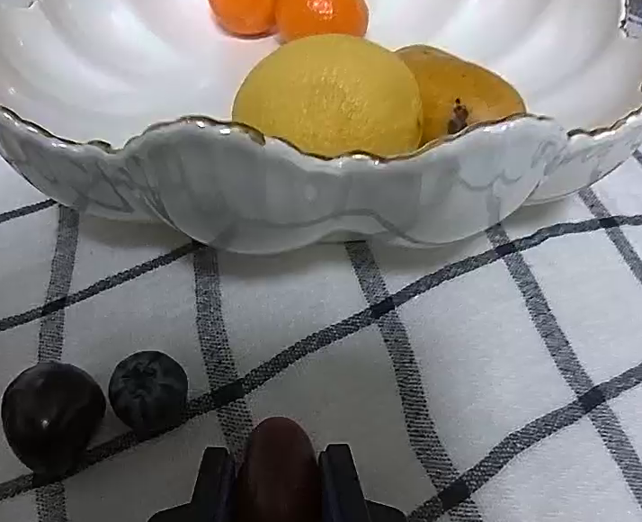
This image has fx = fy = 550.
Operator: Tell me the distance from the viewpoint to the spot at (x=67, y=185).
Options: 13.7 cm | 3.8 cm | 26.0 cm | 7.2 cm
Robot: 13.7 cm
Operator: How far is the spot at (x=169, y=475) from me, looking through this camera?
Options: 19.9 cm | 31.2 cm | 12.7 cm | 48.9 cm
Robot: 12.7 cm
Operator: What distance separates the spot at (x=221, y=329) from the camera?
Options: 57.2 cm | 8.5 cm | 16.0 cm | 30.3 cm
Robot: 16.0 cm
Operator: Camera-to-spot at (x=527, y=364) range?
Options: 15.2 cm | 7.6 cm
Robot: 15.2 cm
